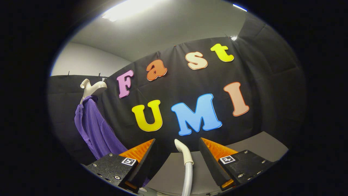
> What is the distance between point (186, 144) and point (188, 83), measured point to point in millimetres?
577 millimeters
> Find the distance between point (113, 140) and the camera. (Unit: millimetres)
237 millimeters
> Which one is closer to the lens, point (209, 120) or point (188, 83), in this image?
point (209, 120)
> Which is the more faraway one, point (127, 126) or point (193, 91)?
point (127, 126)
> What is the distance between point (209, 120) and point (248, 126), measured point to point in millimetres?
344 millimeters
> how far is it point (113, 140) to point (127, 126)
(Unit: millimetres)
660 millimeters
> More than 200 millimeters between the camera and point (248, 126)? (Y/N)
Y
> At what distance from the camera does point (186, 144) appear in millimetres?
654 millimeters
